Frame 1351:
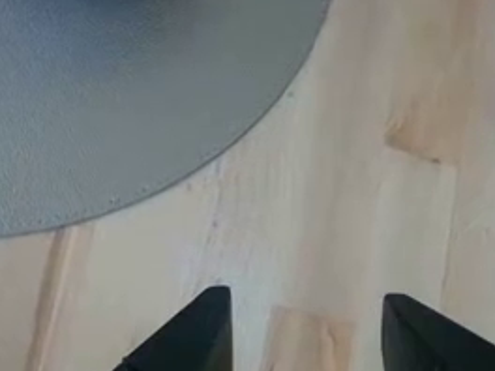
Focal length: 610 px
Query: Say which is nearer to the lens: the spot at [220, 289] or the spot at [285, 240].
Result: The spot at [220, 289].
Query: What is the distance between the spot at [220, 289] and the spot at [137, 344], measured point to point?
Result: 0.17 m.
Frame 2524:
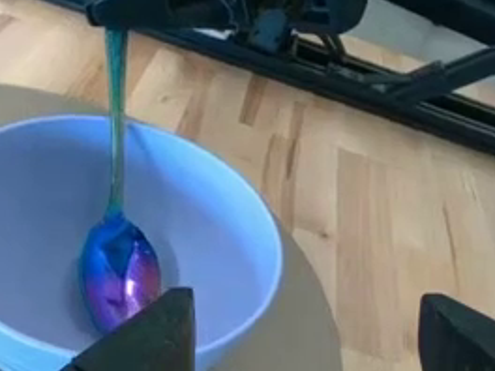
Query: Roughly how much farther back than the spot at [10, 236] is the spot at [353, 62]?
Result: 0.31 m.
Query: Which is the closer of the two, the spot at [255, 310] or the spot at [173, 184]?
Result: The spot at [255, 310].
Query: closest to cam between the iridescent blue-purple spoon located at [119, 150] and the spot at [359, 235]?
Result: The iridescent blue-purple spoon located at [119, 150].
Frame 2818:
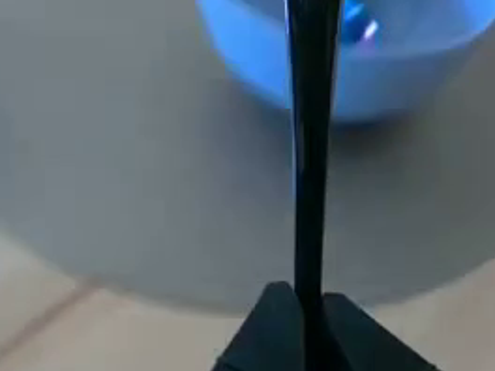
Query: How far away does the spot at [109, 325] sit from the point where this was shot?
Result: 0.24 m.
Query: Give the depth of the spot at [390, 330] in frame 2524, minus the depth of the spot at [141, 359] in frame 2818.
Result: 0.14 m.
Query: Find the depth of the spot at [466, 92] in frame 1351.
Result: 0.34 m.
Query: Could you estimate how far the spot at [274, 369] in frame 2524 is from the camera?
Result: 0.32 m.
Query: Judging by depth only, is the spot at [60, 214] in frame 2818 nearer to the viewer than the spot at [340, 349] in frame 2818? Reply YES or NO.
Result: NO.
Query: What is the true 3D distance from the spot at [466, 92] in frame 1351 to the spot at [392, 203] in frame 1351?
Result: 0.08 m.
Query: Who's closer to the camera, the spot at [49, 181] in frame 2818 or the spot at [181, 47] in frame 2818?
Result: The spot at [49, 181] in frame 2818.
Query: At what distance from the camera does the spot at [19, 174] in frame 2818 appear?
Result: 0.28 m.
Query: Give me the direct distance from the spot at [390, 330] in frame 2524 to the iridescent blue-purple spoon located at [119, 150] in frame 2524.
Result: 0.19 m.
